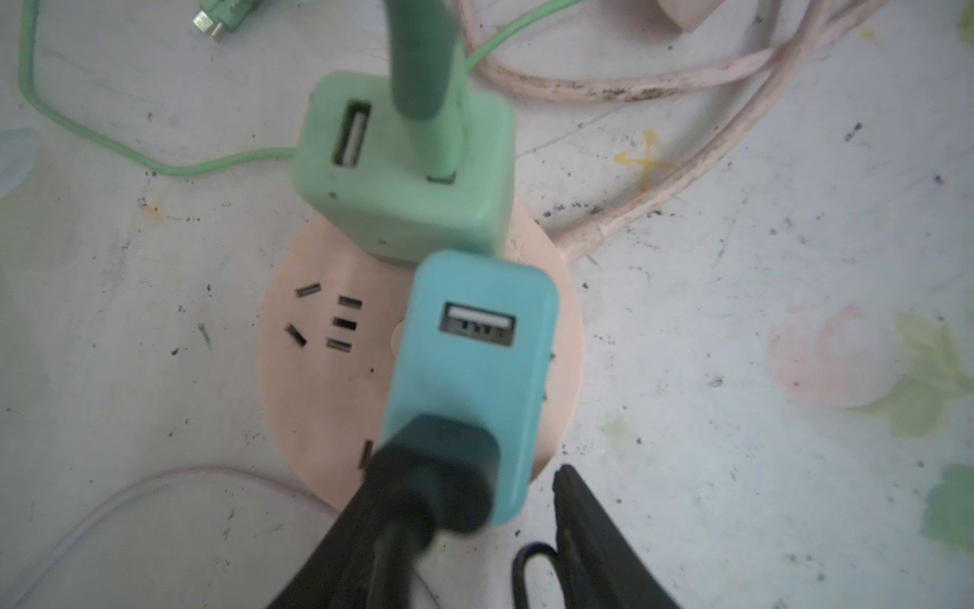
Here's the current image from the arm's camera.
Q1. Spin the picture a full turn in its own plane. Which side of the light-blue USB charger block at pixel (474, 369) is the round pink socket hub at pixel (326, 379) on then, left or right?
A1. Left

Q2. A person stands across from the camera looking straight at it. To that person, is the light-blue USB charger block at pixel (474, 369) on the left or right side of the round pink socket hub at pixel (326, 379)?
A2. Left

Q3. Adding atmospheric haze in post, where far objects fade toward gray, which of the light-blue USB charger block at pixel (474, 369) or the round pink socket hub at pixel (326, 379) would fade more toward gray?
A3. The round pink socket hub

